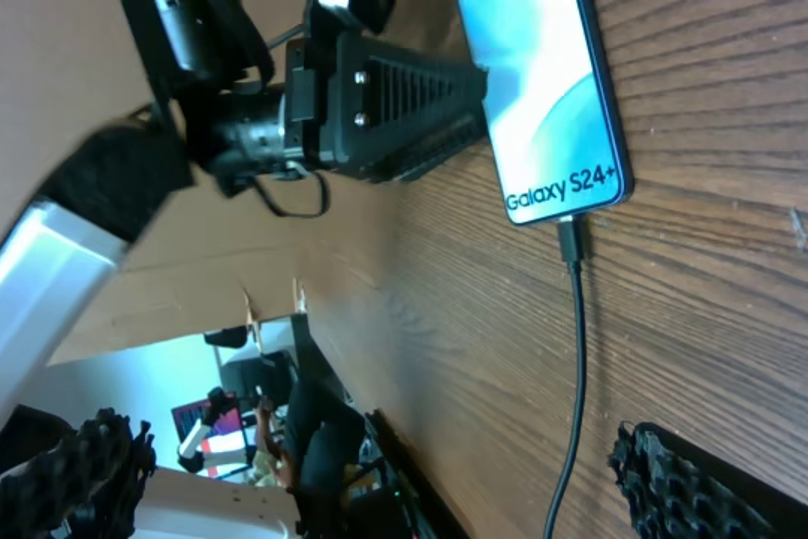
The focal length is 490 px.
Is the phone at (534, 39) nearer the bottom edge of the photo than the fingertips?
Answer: No
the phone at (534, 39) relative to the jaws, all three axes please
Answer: Right by 6.8 cm / up by 7.4 cm / forward by 18.9 cm
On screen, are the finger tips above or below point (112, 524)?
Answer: Above
